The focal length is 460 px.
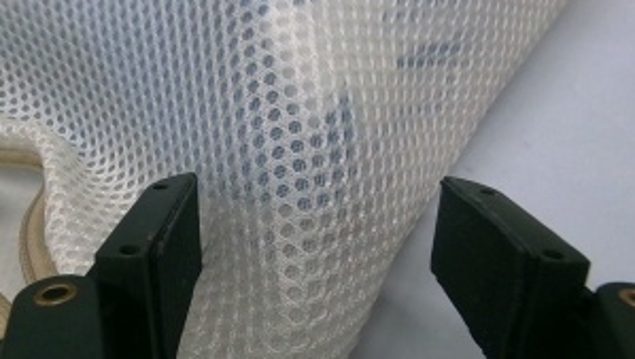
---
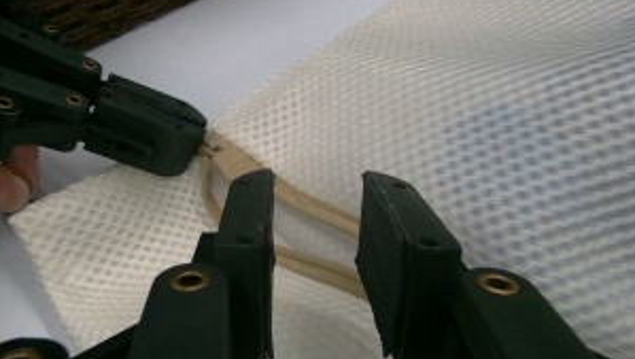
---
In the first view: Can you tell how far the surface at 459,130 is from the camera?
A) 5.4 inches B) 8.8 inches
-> A
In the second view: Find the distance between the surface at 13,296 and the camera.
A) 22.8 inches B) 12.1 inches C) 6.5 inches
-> C
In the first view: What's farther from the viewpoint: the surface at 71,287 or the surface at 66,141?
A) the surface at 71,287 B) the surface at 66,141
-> B
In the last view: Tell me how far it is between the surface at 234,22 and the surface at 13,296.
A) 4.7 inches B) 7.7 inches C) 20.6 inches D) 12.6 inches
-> B
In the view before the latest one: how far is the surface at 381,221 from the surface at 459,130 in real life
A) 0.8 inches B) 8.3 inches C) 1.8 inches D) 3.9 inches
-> C
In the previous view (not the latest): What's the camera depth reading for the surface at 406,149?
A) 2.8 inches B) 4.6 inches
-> B
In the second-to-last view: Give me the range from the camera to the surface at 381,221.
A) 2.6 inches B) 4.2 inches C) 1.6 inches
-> B
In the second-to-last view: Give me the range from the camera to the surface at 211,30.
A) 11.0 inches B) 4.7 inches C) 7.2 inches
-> B
